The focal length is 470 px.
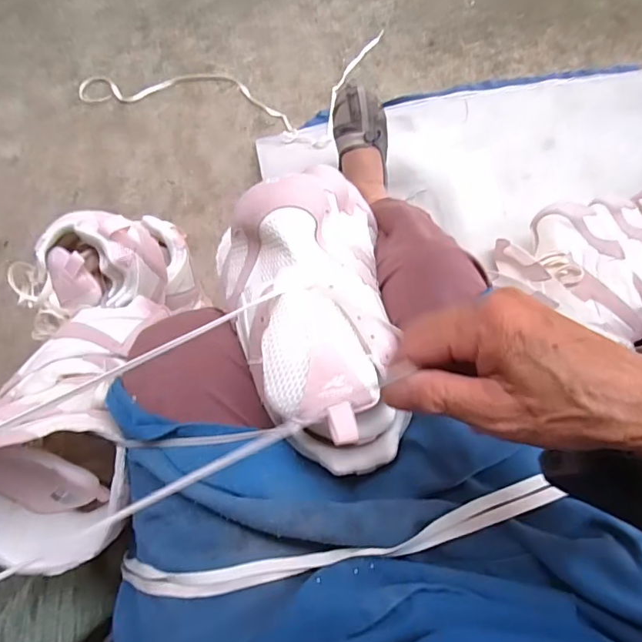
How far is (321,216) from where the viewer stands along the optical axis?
14.86 inches

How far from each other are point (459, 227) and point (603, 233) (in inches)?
8.46

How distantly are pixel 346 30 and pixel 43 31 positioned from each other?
0.641m

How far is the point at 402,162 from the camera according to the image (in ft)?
2.802

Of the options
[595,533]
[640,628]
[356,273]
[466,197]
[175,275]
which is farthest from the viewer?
[466,197]

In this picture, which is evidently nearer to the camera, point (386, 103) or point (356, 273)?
point (356, 273)

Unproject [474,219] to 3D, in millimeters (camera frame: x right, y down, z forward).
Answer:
(265, -176, 810)

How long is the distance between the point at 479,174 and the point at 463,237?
0.140m

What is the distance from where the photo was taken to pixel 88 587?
56.2 cm

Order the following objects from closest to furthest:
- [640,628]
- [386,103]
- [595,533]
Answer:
[640,628]
[595,533]
[386,103]

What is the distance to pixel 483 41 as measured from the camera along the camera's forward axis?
957 millimetres

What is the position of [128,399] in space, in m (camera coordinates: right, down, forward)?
(-0.149, 0.060, 0.361)

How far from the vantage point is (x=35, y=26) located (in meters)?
1.000

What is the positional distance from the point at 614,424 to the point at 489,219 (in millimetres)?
686

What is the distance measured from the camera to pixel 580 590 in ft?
0.998

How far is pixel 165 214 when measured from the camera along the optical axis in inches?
33.30

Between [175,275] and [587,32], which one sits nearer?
[175,275]

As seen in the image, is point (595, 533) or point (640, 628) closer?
point (640, 628)

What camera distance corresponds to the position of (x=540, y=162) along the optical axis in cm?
86.3

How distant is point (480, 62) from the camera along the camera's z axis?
0.940 meters

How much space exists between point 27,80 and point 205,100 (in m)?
0.365

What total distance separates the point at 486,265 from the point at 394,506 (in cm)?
54.3

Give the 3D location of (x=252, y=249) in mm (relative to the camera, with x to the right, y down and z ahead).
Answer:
(-56, -58, 385)
